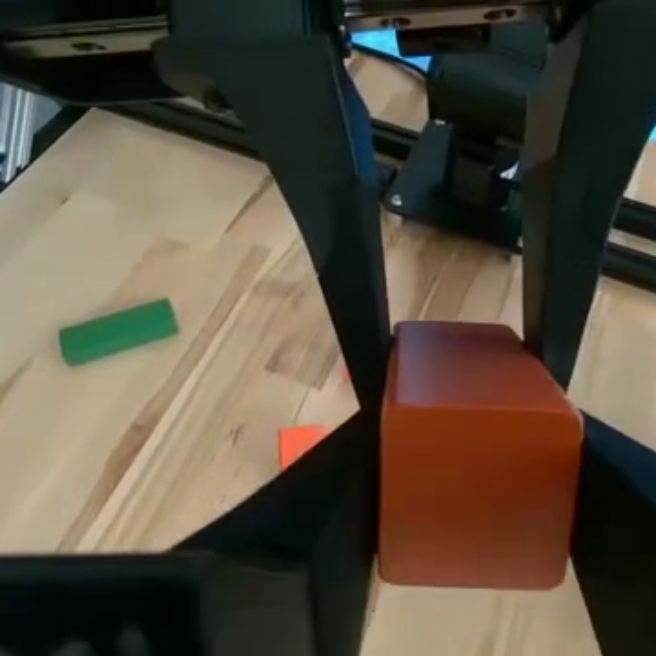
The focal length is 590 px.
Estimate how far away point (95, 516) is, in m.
0.354
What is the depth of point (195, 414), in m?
0.393
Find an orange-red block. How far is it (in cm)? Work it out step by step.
Pixel: (483, 420)
Endpoints: (382, 451), (581, 460)
Span in the image = sqrt((581 - 382)^2 + (460 - 451)^2) = 199 px
Real span ≈ 2.9 cm
Distance from the camera = focal length * real span / span in the image = 590 * 2.9 / 199 = 8.6 cm
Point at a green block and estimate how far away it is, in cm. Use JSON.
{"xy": [143, 325], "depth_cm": 41.4}
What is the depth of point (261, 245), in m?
0.473
